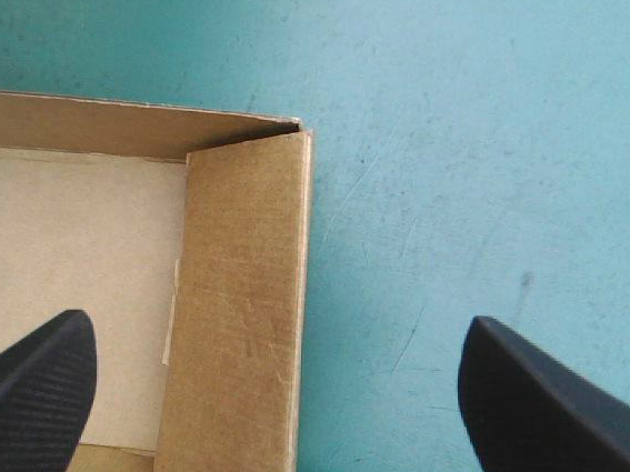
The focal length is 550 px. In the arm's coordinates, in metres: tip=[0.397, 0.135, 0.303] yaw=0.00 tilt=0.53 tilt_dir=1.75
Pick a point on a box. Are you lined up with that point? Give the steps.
Box: pixel (157, 219)
Where the gripper would land: (300, 326)
Error right in the image ~ -0.095 m
Error up in the image ~ 0.058 m
Image right, in the arm's axes = (cos(yaw), sin(yaw)) = (cos(0.00), sin(0.00)) = (1.000, 0.000)
Image up, in the arm's axes = (-sin(yaw), cos(yaw)) = (0.000, 1.000)
Move = error right * image right + error up * image up = -0.095 * (1.000, 0.000) + 0.058 * (0.000, 1.000) = (-0.095, 0.058) m
Target = tip + move = (0.397, 0.135) + (-0.095, 0.058) = (0.302, 0.193) m
Distance to move = sqrt((-0.095)**2 + 0.058**2) = 0.111 m
Lined up (within 0.02 m)? 0.111 >= 0.02, so no
